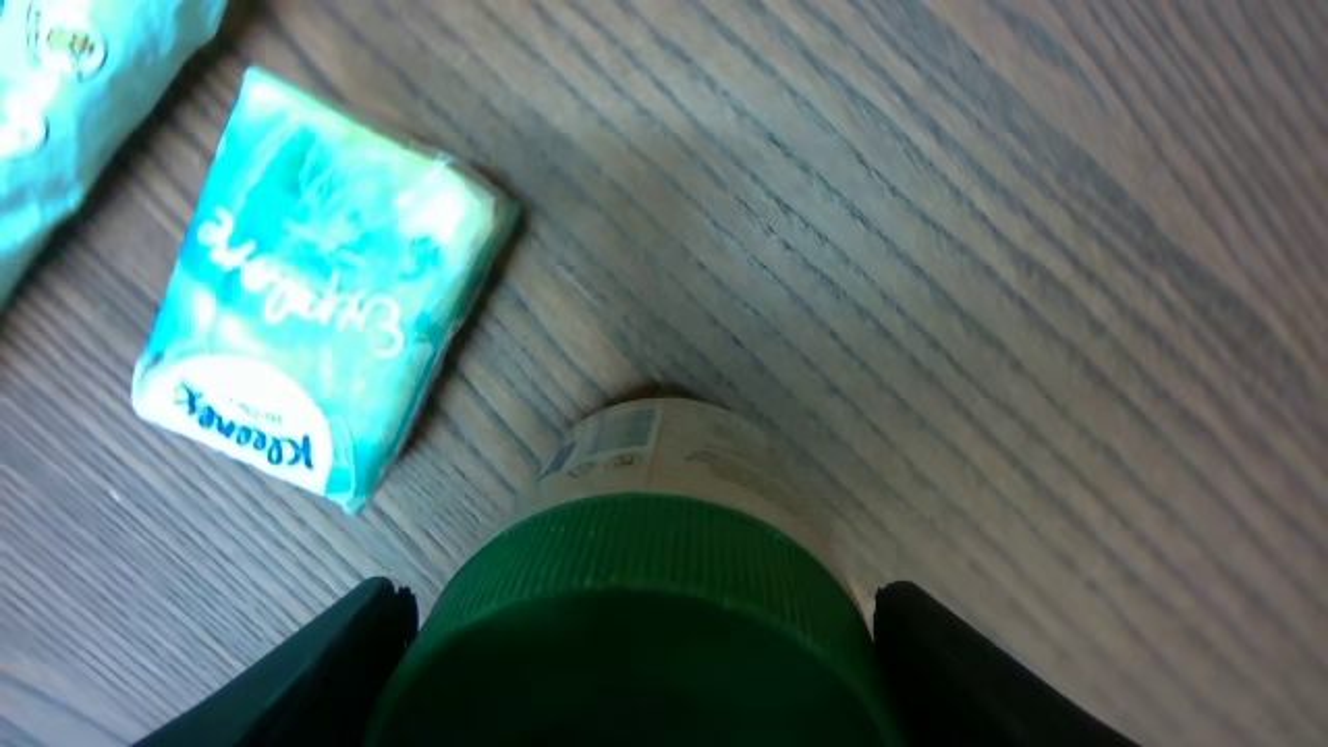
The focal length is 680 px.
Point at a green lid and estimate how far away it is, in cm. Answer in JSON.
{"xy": [644, 623], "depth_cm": 6.7}
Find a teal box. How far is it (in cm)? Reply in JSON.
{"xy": [347, 229], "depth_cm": 12.7}
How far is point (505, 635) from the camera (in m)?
0.068
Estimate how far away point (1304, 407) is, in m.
0.170
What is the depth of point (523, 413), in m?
0.163
